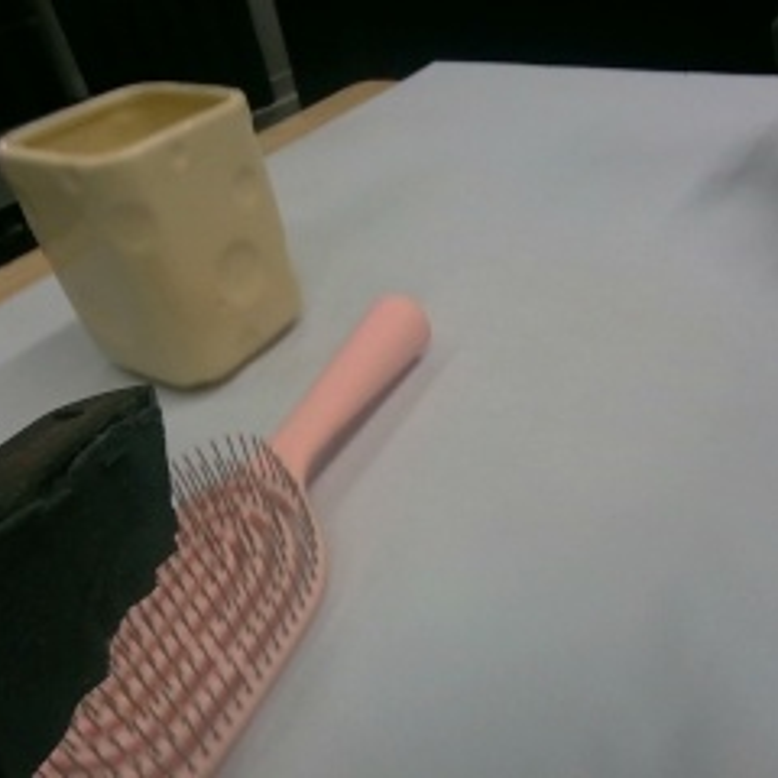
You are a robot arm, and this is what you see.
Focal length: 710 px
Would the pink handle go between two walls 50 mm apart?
Yes
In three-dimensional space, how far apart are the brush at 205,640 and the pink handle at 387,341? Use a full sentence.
The brush at 205,640 and the pink handle at 387,341 are 136 mm apart.
